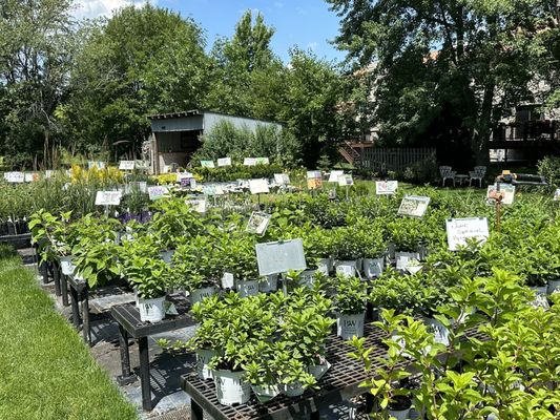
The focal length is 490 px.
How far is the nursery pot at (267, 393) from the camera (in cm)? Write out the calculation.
Opposite edges: (253, 393), (280, 392)
Actual span ~ 10.0 cm
Span in pixels = sqrt((280 - 253)**2 + (393 - 392)**2) = 27 px
Distance = focal length * actual span / span in pixels = 490 * 10.0 / 27 = 181.5 cm
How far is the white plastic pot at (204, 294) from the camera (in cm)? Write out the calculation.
Opposite edges: (189, 298), (215, 287)
Actual span ~ 17.3 cm
Span in pixels = sqrt((215 - 189)**2 + (298 - 287)**2) = 28 px
Distance = focal length * actual span / span in pixels = 490 * 17.3 / 28 = 302.8 cm
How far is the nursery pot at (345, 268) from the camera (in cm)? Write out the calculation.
Opposite edges: (334, 268), (357, 268)
Actual span ~ 15.8 cm
Span in pixels = 357 - 334 = 23 px
Distance = focal length * actual span / span in pixels = 490 * 15.8 / 23 = 336.6 cm
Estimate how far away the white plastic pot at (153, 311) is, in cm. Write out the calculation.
Opposite edges: (137, 307), (165, 307)
Actual span ~ 16.1 cm
Span in pixels = 165 - 137 = 28 px
Distance = focal length * actual span / span in pixels = 490 * 16.1 / 28 = 281.8 cm
